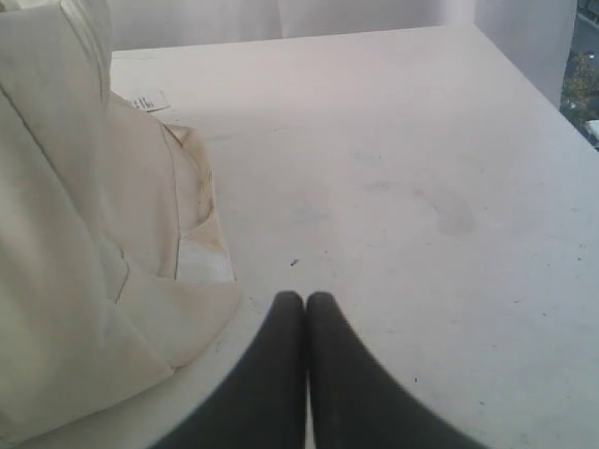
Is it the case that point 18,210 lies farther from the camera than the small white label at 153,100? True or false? False
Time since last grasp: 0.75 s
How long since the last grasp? 0.75 s
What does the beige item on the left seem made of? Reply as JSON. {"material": "fabric"}
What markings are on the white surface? It has small dark specks and a faint greyish smudge toward the right.
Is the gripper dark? Yes, it's dark.
